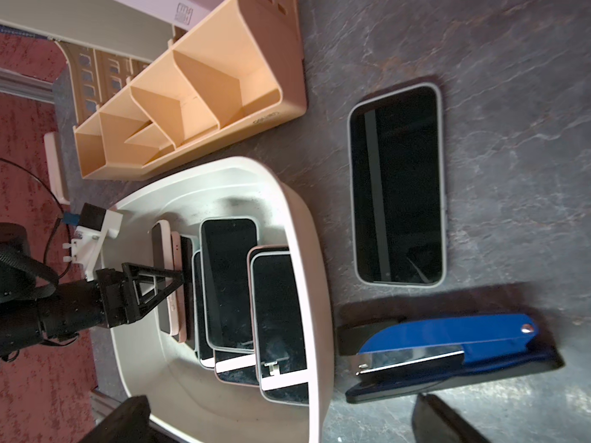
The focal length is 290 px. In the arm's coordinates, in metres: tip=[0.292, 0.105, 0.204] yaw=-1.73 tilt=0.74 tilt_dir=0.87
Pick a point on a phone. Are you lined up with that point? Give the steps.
Phone: at (394, 123)
Going straight down, the gripper lands at: (418, 293)
Offset right in the image ≈ -0.021 m
Offset up in the image ≈ 0.132 m
Image right, in the arm's axes = (cos(yaw), sin(yaw)) = (cos(-1.73), sin(-1.73)) = (-0.159, -0.987)
Image up, in the arm's axes = (-sin(yaw), cos(yaw)) = (0.987, -0.159)
Move = offset right × image right + offset up × image up = -0.021 × (-0.159, -0.987) + 0.132 × (0.987, -0.159) = (0.134, 0.000) m
Target = tip + move = (0.292, 0.105) + (0.134, 0.000) = (0.426, 0.105) m
Distance to move = √(0.134² + 0.000²) = 0.134 m
Lined up (within 0.02 m)? 0.134 ≥ 0.02, so no
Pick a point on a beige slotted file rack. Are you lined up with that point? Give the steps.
Beige slotted file rack: at (221, 89)
Going straight down, the gripper lands at: (418, 293)
Offset right in the image ≈ -0.192 m
Offset up in the image ≈ 0.187 m
Image right, in the arm's axes = (cos(yaw), sin(yaw)) = (cos(-1.73), sin(-1.73)) = (-0.159, -0.987)
Image up, in the arm's axes = (-sin(yaw), cos(yaw)) = (0.987, -0.159)
Move = offset right × image right + offset up × image up = -0.192 × (-0.159, -0.987) + 0.187 × (0.987, -0.159) = (0.215, 0.160) m
Target = tip + move = (0.292, 0.105) + (0.215, 0.160) = (0.507, 0.265) m
Distance to move = √(0.215² + 0.160²) = 0.268 m
Lined up (within 0.02 m)? 0.268 ≥ 0.02, so no
